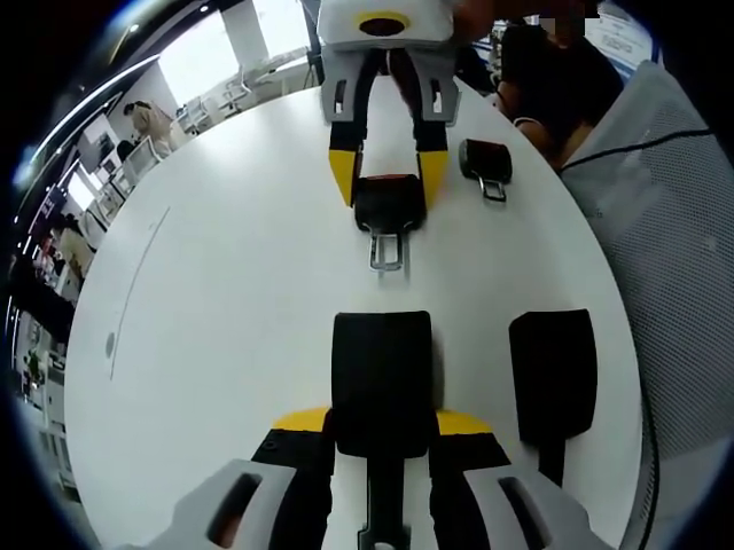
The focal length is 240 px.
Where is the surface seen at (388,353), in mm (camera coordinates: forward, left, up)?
(106, -4, -27)

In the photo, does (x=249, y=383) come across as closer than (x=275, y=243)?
Yes

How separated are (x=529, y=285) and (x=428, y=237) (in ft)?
0.276

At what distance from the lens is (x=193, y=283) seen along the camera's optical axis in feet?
0.618

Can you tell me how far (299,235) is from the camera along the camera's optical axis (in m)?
0.194

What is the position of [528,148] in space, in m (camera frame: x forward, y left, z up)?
(0.231, -0.194, 0.185)

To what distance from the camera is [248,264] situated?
0.616ft

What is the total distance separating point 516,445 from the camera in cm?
10.8

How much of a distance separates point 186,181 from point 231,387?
39.9 centimetres

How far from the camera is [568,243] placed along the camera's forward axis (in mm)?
163

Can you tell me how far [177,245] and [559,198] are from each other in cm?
43.8

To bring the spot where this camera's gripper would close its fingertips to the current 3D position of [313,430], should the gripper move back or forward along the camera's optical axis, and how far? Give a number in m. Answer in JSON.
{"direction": "back", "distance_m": 0.034}

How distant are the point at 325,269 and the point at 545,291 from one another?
0.164 meters

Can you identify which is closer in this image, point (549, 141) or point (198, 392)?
point (198, 392)

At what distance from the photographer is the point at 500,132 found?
0.251 meters

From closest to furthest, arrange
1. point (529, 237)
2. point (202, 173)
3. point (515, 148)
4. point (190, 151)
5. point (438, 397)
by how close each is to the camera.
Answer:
point (438, 397)
point (529, 237)
point (515, 148)
point (202, 173)
point (190, 151)

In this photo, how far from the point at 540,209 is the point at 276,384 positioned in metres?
0.261

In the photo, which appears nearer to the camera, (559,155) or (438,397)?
(438,397)

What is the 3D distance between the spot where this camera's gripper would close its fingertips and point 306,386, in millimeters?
53

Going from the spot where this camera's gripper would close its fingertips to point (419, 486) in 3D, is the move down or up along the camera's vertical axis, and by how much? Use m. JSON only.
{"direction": "down", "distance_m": 0.053}

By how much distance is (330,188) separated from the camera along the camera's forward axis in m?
0.217

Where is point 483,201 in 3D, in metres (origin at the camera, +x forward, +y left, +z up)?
(0.191, -0.093, 0.080)

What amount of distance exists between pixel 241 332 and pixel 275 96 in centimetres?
398.9

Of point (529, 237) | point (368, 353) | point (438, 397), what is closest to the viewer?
point (368, 353)

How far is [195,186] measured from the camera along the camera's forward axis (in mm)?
285

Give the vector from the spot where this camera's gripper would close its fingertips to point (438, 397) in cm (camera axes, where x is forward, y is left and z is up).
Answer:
(1.3, -3.1, -0.2)

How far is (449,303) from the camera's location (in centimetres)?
15.3
